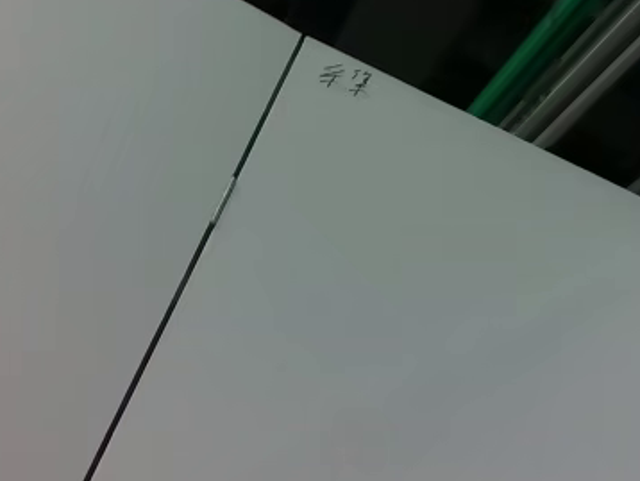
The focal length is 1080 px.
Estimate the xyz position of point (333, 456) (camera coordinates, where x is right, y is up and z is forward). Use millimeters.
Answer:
(10, -155, 793)

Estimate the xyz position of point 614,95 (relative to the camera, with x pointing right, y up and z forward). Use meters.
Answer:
(0.755, 0.371, 2.718)

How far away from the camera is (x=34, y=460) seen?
74.0cm

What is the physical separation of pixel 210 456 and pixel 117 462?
0.062m

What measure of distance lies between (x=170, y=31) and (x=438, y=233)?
0.911 feet

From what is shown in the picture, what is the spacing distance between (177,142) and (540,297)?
322 millimetres

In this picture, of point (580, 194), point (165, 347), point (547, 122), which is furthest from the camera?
point (547, 122)

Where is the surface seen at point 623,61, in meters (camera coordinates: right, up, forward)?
(0.674, 0.398, 2.350)

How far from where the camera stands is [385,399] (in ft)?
2.690

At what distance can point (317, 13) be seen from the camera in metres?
2.875

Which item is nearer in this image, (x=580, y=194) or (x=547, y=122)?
(x=580, y=194)

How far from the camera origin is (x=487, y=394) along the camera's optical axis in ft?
2.768

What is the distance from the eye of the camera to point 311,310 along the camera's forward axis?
83.4 cm

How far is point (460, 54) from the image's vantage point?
9.211 feet

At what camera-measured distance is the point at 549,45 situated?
2.482 meters

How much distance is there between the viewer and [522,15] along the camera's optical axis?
2.622 m

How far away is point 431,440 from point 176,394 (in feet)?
0.629

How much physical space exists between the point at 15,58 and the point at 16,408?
0.272 metres

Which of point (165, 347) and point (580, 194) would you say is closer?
point (165, 347)

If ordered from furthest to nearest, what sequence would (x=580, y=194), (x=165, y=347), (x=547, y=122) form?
(x=547, y=122) → (x=580, y=194) → (x=165, y=347)

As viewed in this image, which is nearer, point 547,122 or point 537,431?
point 537,431

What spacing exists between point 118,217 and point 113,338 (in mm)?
94

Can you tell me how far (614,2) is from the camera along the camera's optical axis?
7.609 feet
